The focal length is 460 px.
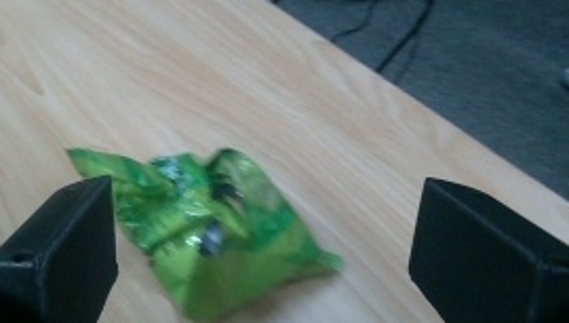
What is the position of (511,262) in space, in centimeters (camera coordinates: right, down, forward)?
(3.5, 1.6, 7.7)

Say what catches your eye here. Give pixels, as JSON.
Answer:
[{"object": "crumpled green wrapper", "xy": [207, 224]}]

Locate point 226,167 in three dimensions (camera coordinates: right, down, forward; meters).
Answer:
(-0.028, 0.003, 0.215)

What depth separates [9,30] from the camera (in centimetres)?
34.4

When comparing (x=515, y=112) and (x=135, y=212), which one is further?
(x=515, y=112)

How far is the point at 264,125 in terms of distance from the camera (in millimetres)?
306

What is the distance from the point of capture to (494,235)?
0.08 metres

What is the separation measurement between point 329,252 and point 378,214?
0.04 metres

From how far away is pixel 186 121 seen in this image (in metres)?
0.30

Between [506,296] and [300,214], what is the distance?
0.624 ft

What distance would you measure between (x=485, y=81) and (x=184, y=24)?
110.5 centimetres

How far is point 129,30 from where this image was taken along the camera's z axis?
1.164 ft

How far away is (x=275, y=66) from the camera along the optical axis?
343mm

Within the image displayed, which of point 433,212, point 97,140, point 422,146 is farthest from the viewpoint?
point 422,146

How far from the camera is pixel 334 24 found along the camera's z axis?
1401 millimetres

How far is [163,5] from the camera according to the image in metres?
0.38

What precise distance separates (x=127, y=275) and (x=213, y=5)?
244mm

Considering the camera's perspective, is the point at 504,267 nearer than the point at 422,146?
Yes
